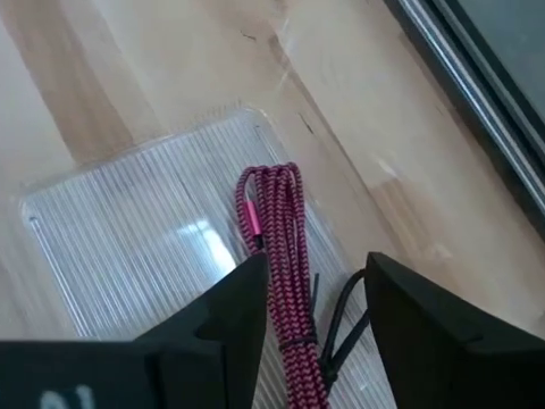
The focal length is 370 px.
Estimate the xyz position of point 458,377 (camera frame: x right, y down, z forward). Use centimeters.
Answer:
(3.0, 2.8, 5.8)

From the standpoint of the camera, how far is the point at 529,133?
231mm

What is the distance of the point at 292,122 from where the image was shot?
8.32 inches

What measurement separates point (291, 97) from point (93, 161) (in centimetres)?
11.2

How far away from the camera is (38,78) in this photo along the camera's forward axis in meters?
0.179

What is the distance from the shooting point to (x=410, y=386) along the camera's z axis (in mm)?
75

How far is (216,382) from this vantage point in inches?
2.12

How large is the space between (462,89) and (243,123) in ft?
0.507

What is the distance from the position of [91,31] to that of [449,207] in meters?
0.226

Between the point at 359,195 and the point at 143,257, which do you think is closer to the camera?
the point at 143,257

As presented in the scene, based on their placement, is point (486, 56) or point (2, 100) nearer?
point (2, 100)

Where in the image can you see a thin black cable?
(338, 325)

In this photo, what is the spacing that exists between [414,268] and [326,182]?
0.070 meters

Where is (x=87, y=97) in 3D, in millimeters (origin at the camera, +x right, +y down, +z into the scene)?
(-91, -53, 183)

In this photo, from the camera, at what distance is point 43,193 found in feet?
0.540

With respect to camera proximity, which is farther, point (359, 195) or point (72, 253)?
point (359, 195)

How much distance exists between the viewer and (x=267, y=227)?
0.171 metres

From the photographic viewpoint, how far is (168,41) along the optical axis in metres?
0.205
